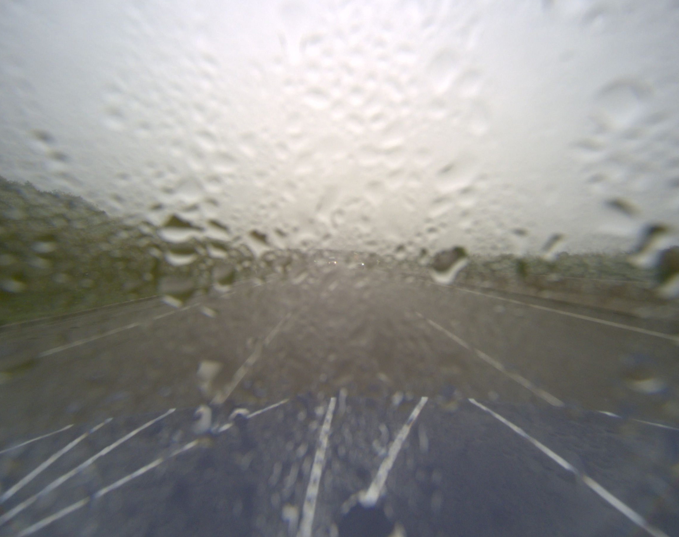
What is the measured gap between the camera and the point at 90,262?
45.9ft

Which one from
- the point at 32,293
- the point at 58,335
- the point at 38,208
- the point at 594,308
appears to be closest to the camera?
the point at 58,335

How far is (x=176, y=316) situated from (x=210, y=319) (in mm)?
1500

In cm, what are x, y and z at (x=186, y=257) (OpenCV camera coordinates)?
(-1456, -101, 2516)

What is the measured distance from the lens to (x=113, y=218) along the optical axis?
32.4 meters

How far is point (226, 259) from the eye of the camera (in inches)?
1367

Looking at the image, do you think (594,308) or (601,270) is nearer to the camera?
(594,308)

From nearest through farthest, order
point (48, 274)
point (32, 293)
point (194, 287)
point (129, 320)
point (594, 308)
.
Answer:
point (594, 308) < point (129, 320) < point (32, 293) < point (48, 274) < point (194, 287)

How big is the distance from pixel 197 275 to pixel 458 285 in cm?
2029

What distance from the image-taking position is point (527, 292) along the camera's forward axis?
10204 millimetres

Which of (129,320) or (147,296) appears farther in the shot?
(147,296)

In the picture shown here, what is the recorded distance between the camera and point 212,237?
57898 mm

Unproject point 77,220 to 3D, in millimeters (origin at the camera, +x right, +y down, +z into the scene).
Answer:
(-26713, -4855, 26670)

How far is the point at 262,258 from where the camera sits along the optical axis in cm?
5259

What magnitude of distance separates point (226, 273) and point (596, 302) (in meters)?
28.8

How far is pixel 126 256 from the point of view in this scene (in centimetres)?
1795

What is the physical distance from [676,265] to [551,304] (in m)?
2.83

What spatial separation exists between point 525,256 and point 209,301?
14027 millimetres

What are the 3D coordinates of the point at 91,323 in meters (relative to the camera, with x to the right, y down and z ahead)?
(-7.33, 1.61, 7.81)

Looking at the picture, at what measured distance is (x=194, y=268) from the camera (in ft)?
76.9

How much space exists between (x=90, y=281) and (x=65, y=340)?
9710 millimetres

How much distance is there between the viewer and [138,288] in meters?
15.5

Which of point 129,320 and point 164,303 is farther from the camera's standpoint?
point 164,303
